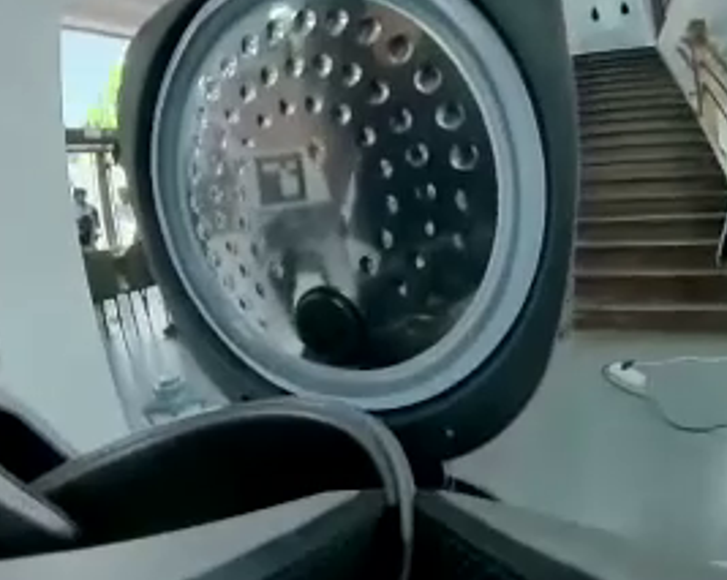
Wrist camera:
> Which sits in front relative to the camera, the point at (219, 63) or the point at (50, 341)?
The point at (219, 63)
> How far away from the viewer does the point at (622, 355) sit?
67.1 inches
> Quick check: how far is the point at (622, 355) from the point at (524, 232)?
77.7 inches
> Estimate the distance between the camera and the point at (570, 426).
51.6 inches
> Is the point at (524, 232) nearer the camera than the point at (486, 371) is?
Yes
> How far back from the lens is the point at (36, 162)?
36.1 inches
